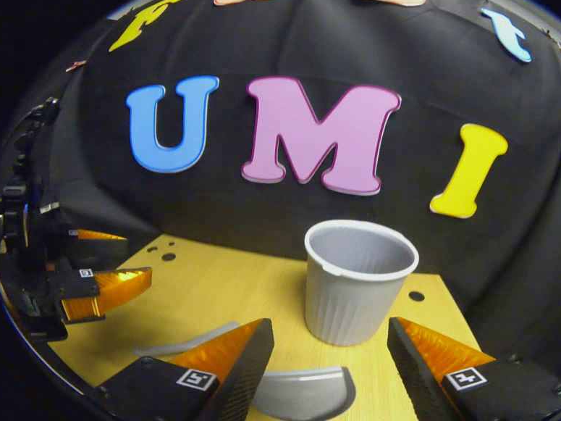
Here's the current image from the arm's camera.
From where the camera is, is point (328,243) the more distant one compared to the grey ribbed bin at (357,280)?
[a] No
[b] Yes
b

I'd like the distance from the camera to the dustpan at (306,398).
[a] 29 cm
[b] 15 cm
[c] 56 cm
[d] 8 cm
a

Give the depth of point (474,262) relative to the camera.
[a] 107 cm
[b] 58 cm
b

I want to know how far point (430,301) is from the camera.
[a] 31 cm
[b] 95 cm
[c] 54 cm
c

